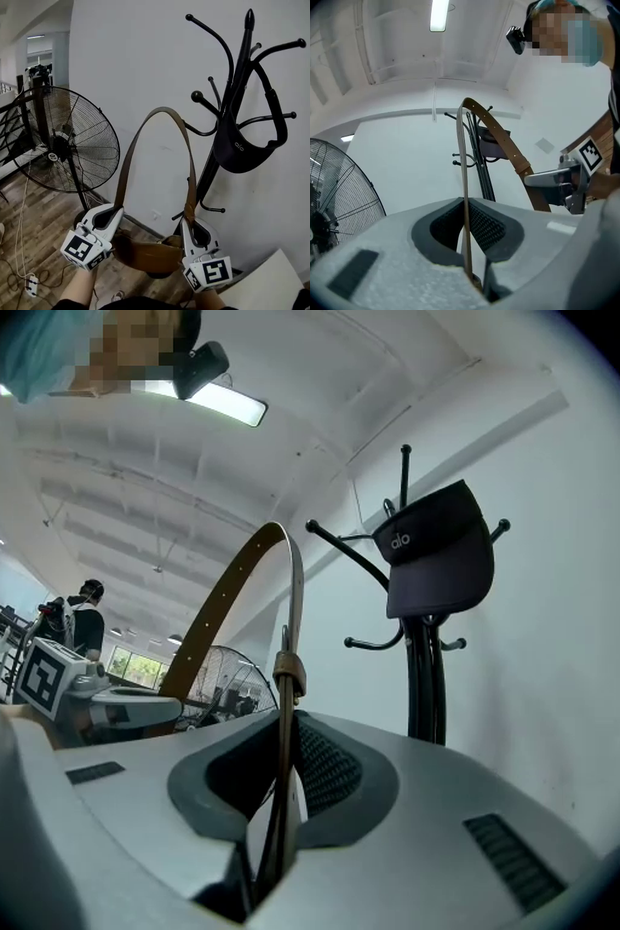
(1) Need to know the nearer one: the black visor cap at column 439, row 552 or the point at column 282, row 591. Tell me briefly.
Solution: The black visor cap at column 439, row 552 is the nearer one.
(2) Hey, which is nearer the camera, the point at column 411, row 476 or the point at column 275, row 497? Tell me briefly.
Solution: The closer one is the point at column 411, row 476.
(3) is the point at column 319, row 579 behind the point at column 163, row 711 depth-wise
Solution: Yes.
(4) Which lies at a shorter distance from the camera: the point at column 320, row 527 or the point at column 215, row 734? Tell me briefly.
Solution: the point at column 215, row 734
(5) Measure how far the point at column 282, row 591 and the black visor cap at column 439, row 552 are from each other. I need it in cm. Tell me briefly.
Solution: It's about 155.9 centimeters.
